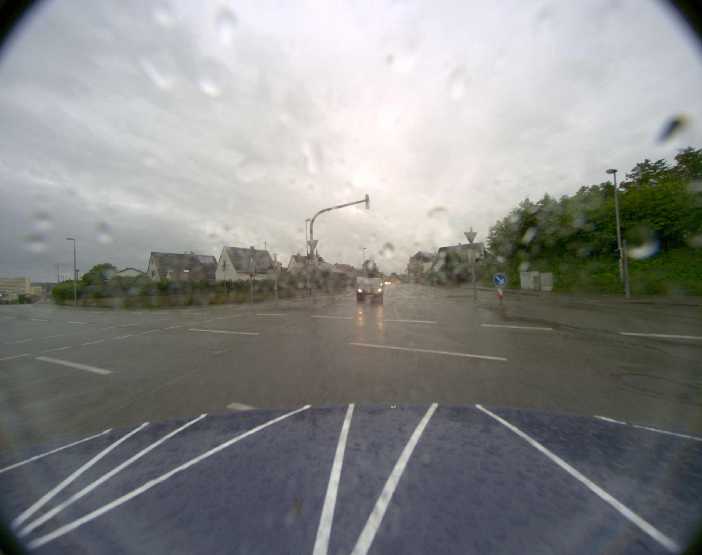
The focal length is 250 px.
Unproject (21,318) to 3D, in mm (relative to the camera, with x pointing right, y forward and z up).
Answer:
(-22343, 16628, -2570)

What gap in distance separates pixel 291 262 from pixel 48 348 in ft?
222

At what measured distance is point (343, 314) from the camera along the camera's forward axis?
35.7 feet

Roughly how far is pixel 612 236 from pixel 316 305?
70.8 ft

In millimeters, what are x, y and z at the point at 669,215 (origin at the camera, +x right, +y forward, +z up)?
(20424, 15874, 4145)

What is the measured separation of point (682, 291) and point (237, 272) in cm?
4800

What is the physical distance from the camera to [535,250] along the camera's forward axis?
2541 cm

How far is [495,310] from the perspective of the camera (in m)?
10.6

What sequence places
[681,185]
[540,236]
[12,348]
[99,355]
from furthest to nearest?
[540,236]
[681,185]
[12,348]
[99,355]

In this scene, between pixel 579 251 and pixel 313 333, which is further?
pixel 579 251

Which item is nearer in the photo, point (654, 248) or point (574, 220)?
point (654, 248)

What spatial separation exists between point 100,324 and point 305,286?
16294 millimetres

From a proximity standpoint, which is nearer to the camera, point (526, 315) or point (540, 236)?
point (526, 315)

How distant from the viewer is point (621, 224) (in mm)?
17616

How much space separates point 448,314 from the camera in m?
10.3

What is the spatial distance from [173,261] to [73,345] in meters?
57.3

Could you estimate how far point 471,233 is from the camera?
14.2 meters

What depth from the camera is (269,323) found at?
940 centimetres

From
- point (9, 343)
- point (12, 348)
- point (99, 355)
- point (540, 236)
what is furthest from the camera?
point (540, 236)

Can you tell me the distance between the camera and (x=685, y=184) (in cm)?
1737

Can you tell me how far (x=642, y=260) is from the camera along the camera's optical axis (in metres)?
16.5

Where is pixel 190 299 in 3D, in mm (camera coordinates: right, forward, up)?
(-14503, 22092, -1683)

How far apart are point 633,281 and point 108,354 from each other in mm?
25563
